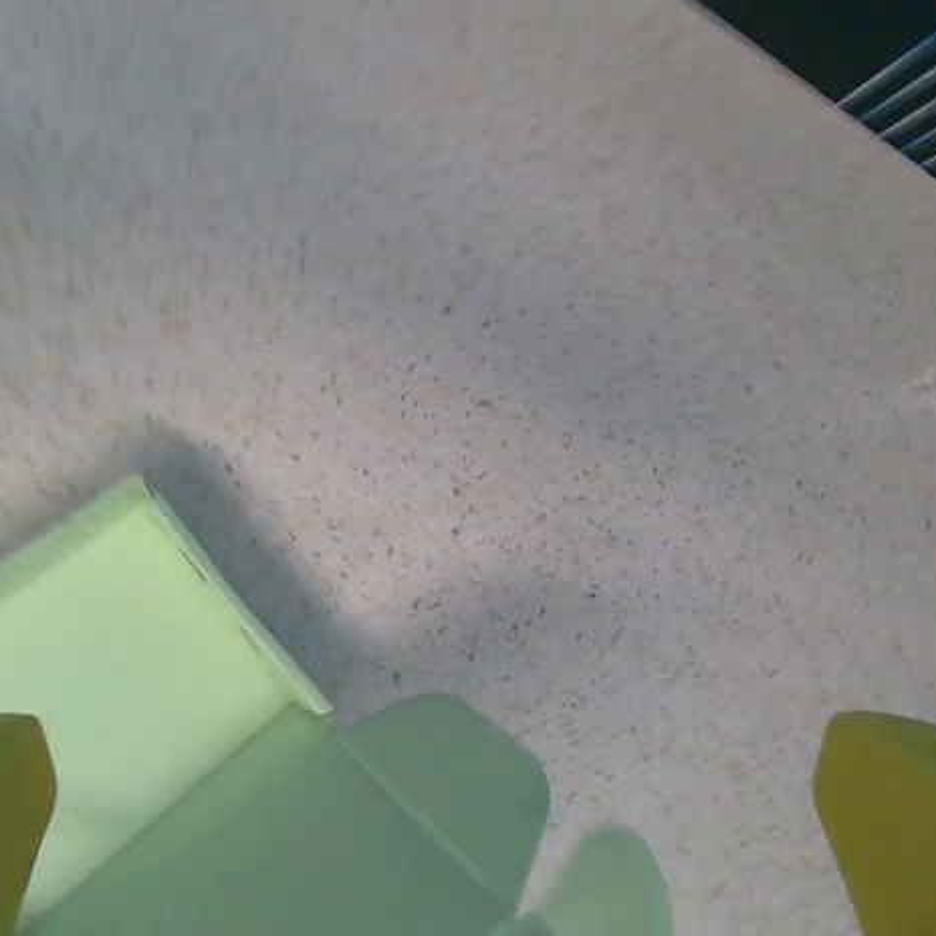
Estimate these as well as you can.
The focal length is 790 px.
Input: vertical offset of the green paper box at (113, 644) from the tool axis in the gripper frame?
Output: Down by 121 mm
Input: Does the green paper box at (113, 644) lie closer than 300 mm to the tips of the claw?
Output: Yes
